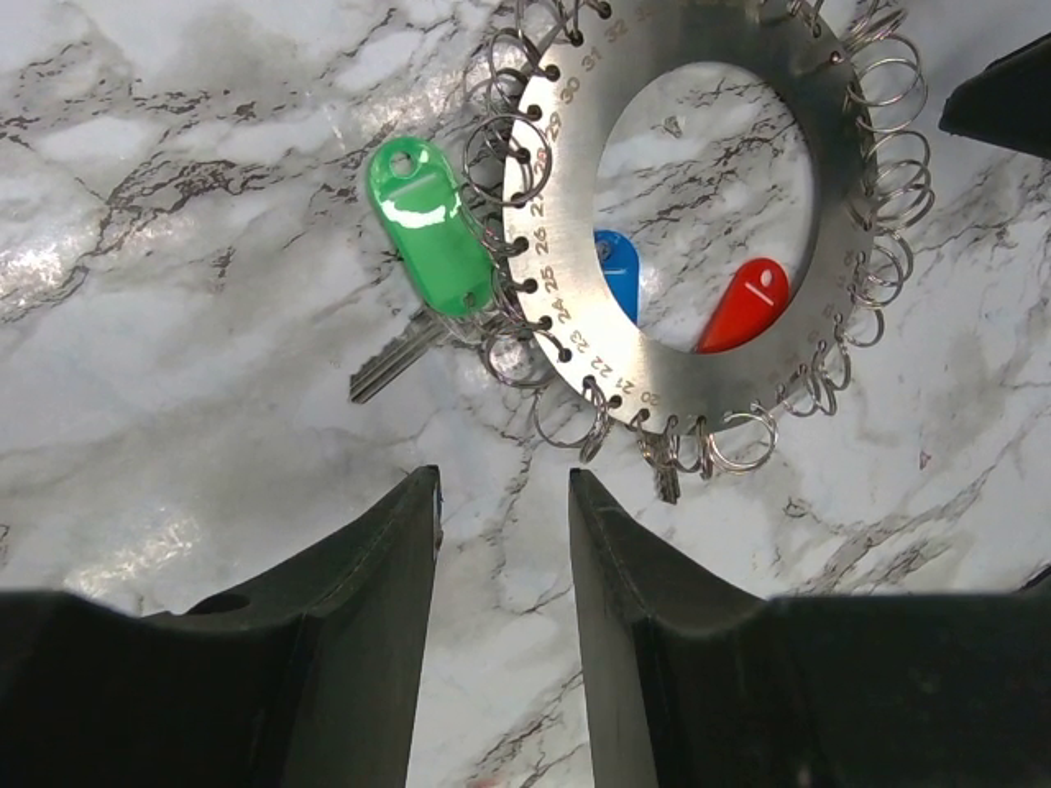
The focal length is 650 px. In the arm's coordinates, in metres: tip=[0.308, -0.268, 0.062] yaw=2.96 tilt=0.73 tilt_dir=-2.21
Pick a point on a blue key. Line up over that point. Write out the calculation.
Blue key: pixel (618, 258)
Where the gripper would land: (450, 431)
Error right in the image ≈ 0.050 m
Error up in the image ≈ 0.050 m
Image right, in the arm's axes = (cos(yaw), sin(yaw)) = (cos(2.96), sin(2.96)) = (-0.984, 0.181)
Image up, in the arm's axes = (-sin(yaw), cos(yaw)) = (-0.181, -0.984)
Move = error right · image right + error up · image up = 0.050 · (-0.984, 0.181) + 0.050 · (-0.181, -0.984) = (-0.058, -0.040) m
New position = tip + move = (0.308, -0.268) + (-0.058, -0.040) = (0.250, -0.308) m
Distance to move = √((-0.058)² + (-0.040)²) = 0.070 m
Already lined up (within 0.02 m)? 0.070 ≥ 0.02, so no
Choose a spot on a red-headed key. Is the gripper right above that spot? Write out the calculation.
Red-headed key: pixel (757, 296)
Where the gripper would land: (450, 431)
Error right in the image ≈ 0.105 m
Error up in the image ≈ 0.038 m
Image right, in the arm's axes = (cos(yaw), sin(yaw)) = (cos(2.96), sin(2.96)) = (-0.984, 0.181)
Image up, in the arm's axes = (-sin(yaw), cos(yaw)) = (-0.181, -0.984)
Move = error right · image right + error up · image up = 0.105 · (-0.984, 0.181) + 0.038 · (-0.181, -0.984) = (-0.110, -0.018) m
New position = tip + move = (0.308, -0.268) + (-0.110, -0.018) = (0.198, -0.286) m
Distance to move = √((-0.110)² + (-0.018)²) = 0.111 m
Lined up (within 0.02 m)? 0.111 ≥ 0.02, so no
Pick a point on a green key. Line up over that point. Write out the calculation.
Green key: pixel (414, 192)
Where the gripper would land: (450, 431)
Error right in the image ≈ -0.009 m
Error up in the image ≈ 0.067 m
Image right, in the arm's axes = (cos(yaw), sin(yaw)) = (cos(2.96), sin(2.96)) = (-0.984, 0.181)
Image up, in the arm's axes = (-sin(yaw), cos(yaw)) = (-0.181, -0.984)
Move = error right · image right + error up · image up = -0.009 · (-0.984, 0.181) + 0.067 · (-0.181, -0.984) = (-0.003, -0.068) m
New position = tip + move = (0.308, -0.268) + (-0.003, -0.068) = (0.305, -0.336) m
Distance to move = √((-0.003)² + (-0.068)²) = 0.068 m
Already lined up (within 0.02 m)? 0.068 ≥ 0.02, so no
